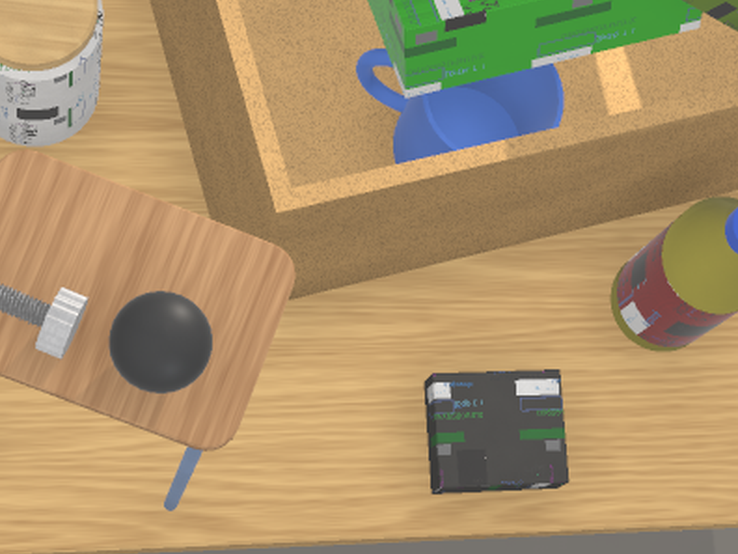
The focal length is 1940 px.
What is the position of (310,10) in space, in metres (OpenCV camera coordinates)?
(-0.036, -0.163, 1.201)

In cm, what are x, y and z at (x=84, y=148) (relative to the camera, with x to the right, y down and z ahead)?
(-16.7, -7.6, 116.1)

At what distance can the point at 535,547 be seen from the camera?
6.724ft

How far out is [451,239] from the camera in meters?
1.120

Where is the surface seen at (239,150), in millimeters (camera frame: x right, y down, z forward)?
(-66, -65, 1001)

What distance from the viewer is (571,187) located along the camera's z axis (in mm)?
1072

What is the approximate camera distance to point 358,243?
105.9 cm

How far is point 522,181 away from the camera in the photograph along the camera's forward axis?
1.024 metres

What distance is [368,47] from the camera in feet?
3.940

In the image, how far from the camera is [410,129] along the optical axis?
113.1cm

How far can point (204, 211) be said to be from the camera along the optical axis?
116.3 cm

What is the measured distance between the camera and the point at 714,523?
3.829 ft
